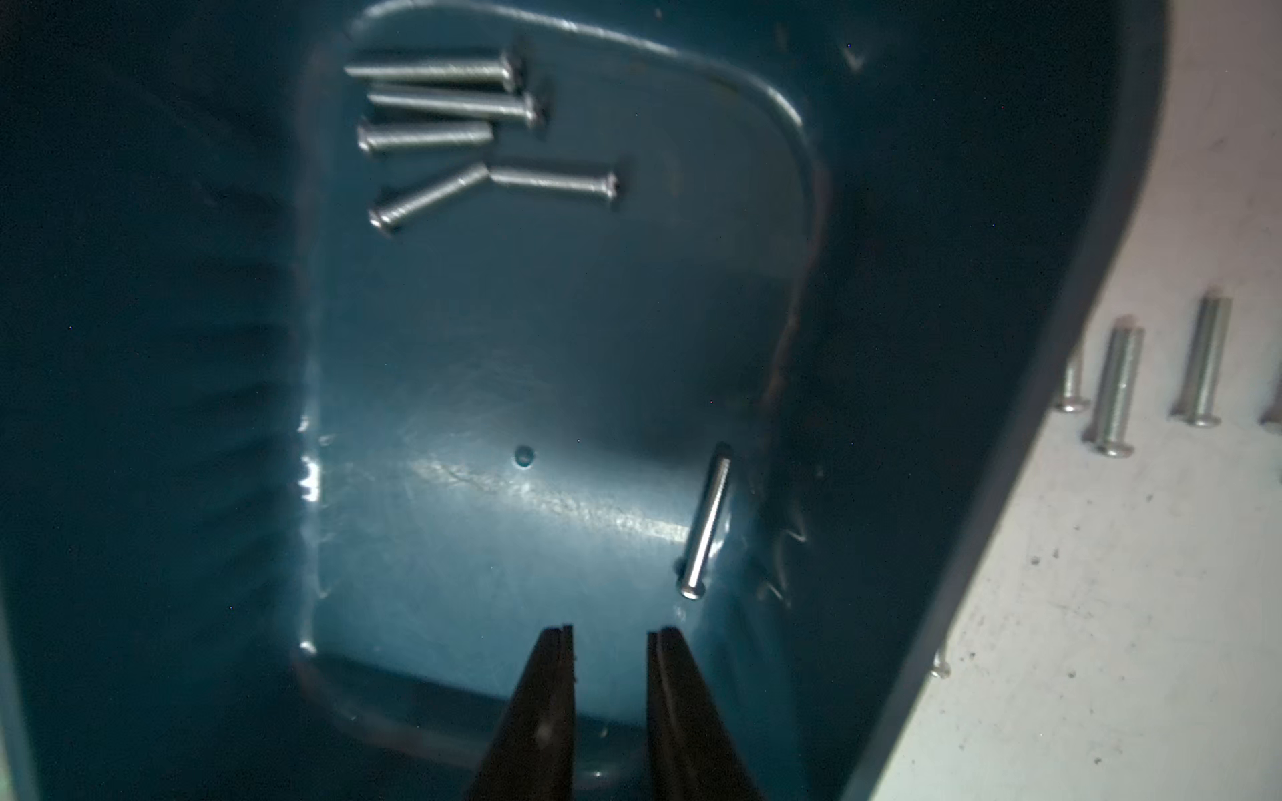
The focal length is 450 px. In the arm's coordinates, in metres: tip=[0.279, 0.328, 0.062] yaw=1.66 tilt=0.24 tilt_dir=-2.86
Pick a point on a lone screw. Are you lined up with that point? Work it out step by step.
Lone screw: pixel (706, 528)
Where the gripper would land: (634, 533)
Gap right in the picture ≈ 0.023 m
Gap up in the picture ≈ 0.003 m
Picture right, in the arm's axes = (cos(yaw), sin(yaw)) = (cos(1.66), sin(1.66)) = (-0.089, 0.996)
Picture up, in the arm's axes = (-sin(yaw), cos(yaw)) = (-0.996, -0.089)
Move = gap right × picture right + gap up × picture up = 0.023 × (-0.089, 0.996) + 0.003 × (-0.996, -0.089) = (-0.005, 0.023) m
New position = tip + move = (0.279, 0.328) + (-0.005, 0.023) = (0.274, 0.351) m
Distance to move = √((-0.005)² + 0.023²) = 0.024 m
Lined up (within 0.02 m)? 0.024 ≥ 0.02, so no
